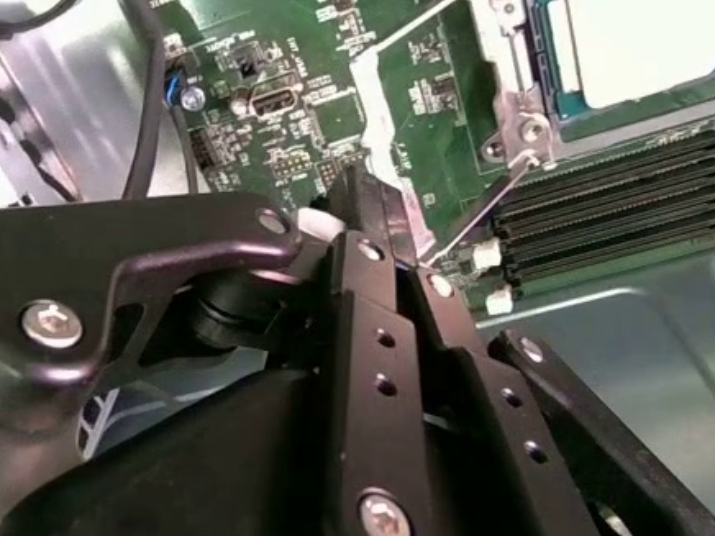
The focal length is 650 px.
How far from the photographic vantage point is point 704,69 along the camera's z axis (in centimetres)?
19.7

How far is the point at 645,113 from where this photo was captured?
0.21m

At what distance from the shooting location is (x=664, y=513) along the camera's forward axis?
9.7 centimetres

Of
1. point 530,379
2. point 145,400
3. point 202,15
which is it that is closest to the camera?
point 530,379

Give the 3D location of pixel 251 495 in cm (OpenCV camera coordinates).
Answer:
(-1.2, 2.5, 7.1)

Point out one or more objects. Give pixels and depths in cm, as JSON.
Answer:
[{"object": "cpu", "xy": [653, 22], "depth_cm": 18.8}, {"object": "thin lever", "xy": [494, 199], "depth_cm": 21.9}]

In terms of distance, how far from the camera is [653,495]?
0.327 ft

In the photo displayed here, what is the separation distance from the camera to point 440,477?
0.286 ft

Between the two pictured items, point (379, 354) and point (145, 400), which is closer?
point (379, 354)

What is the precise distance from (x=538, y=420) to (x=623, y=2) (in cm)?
13.9

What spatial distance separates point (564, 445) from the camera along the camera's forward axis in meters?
0.11

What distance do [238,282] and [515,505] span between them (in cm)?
5.6

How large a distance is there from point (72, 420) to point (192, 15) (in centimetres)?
15.1

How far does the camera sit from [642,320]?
0.744ft

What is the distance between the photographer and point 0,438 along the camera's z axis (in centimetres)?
6.9

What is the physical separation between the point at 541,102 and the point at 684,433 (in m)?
0.10

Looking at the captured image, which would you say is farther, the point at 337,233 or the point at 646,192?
the point at 646,192

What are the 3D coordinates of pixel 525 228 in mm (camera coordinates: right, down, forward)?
(58, -14, 231)
